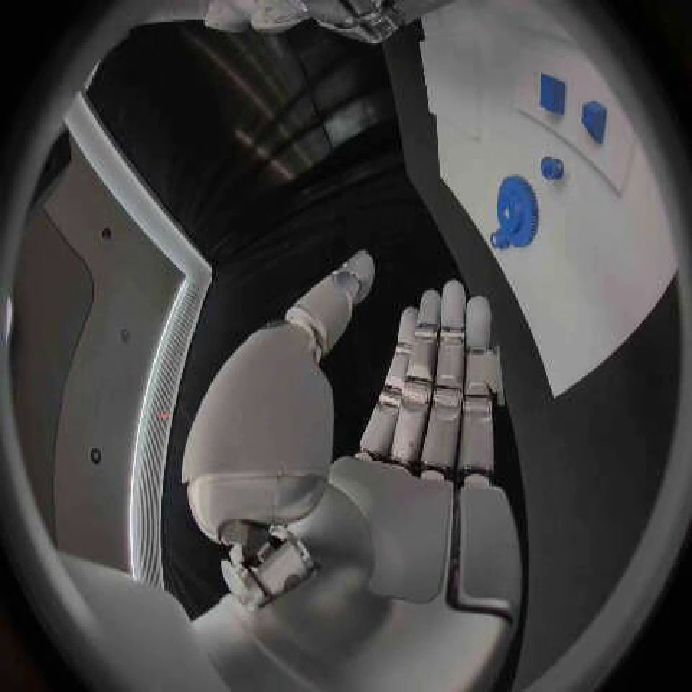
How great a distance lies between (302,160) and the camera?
40.10 inches

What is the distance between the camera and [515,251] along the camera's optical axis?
164mm

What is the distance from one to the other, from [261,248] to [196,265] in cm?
75.0

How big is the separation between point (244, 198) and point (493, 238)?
1575mm

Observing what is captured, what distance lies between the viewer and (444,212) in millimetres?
378

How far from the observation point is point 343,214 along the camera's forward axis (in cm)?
104.8

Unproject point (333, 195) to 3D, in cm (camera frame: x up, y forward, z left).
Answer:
(80.9, 117.1, 9.8)

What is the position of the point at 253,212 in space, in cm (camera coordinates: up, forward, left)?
(84.1, 130.8, 75.2)

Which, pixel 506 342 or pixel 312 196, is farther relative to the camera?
pixel 312 196

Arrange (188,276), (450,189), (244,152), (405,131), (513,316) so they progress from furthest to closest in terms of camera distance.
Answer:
(188,276)
(244,152)
(405,131)
(450,189)
(513,316)

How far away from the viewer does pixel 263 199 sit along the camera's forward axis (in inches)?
48.26

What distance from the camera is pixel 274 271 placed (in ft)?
3.523

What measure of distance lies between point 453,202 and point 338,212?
0.913 meters

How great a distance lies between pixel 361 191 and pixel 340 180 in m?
0.159

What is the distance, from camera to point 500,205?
146 mm

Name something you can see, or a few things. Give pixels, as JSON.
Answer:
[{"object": "blue gear", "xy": [512, 212]}]

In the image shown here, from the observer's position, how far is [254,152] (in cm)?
90.3
